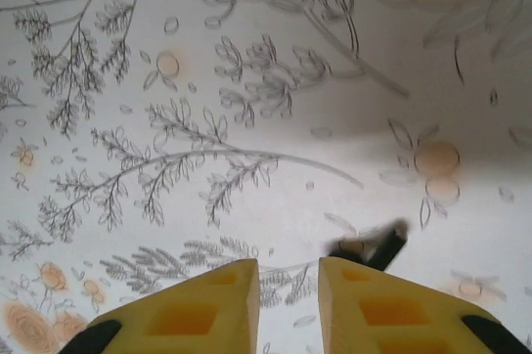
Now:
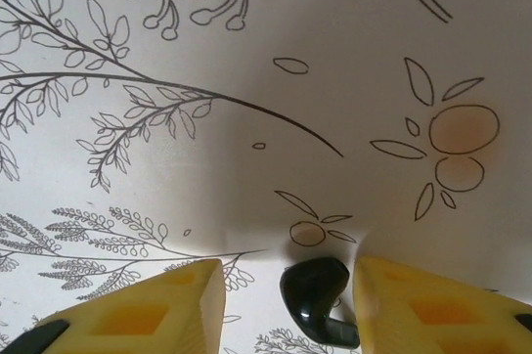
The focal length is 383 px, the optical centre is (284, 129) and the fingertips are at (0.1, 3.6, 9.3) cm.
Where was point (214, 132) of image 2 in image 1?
[281, 180]
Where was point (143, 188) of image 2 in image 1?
[240, 222]
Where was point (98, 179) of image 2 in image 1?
[212, 219]
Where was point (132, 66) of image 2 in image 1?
[230, 144]
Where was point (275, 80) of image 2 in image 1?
[313, 142]
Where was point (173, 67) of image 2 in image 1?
[253, 142]
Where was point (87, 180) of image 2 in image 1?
[205, 220]
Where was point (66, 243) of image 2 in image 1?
[193, 267]
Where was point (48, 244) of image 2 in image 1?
[181, 269]
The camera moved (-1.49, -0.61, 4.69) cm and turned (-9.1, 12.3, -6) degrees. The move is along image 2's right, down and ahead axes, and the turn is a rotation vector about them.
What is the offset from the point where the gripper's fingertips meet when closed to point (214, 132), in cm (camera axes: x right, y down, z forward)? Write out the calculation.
In image 1: (281, 180)
Lens distortion: small
Without the rotation = (281, 180) rotated by (9.1, -12.3, 6) degrees = (195, 114)
Disparity in x = 195 - 214 = -19 px
Pixels from centre = 195 - 284 = -89 px
Depth = (focal length * move right - pixels from centre * move ahead) / disparity = (383 * (-1.49) - (-89) * 4.69) / (-19) = (-570.67 - (-417.41)) / (-19) = -153.26 / (-19) = 8.1 cm
Right of the camera = (x - centre x) * depth / focal length = (214 - 284) * 8.1 / 383 = -1.5 cm
Down from the camera = (y - centre y) * depth / focal length = (132 - 129) * 8.1 / 383 = 0.1 cm
From the fingertips = (right, down, depth) - fingertips = (-1.5, 0.1, 8.1) - (0.1, 3.6, 9.3) = (-1.6, -3.5, -1.2) cm
Is that point where the fingertips would close? no
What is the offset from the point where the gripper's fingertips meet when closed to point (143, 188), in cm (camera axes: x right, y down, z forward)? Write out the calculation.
In image 1: (240, 222)
Lens distortion: small
Without the rotation = (240, 222) rotated by (9.1, -12.3, 6) degrees = (149, 153)
Disparity in y = 153 - 188 = -35 px
Pixels from centre = 153 - 129 = 24 px
Depth = (focal length * move down - pixels from centre * move ahead) / disparity = (383 * (-0.61) - 24 * 4.69) / (-35) = (-233.63 - 112.56) / (-35) = -346.19 / (-35) = 9.9 cm
Right of the camera = (x - centre x) * depth / focal length = (143 - 284) * 9.9 / 383 = -3.6 cm
Down from the camera = (y - centre y) * depth / focal length = (188 - 129) * 9.9 / 383 = 1.5 cm
From the fingertips = (right, down, depth) - fingertips = (-3.6, 1.5, 9.9) - (0.1, 3.6, 9.3) = (-3.7, -2.1, 0.6) cm
Is that point where the fingertips would close? maybe
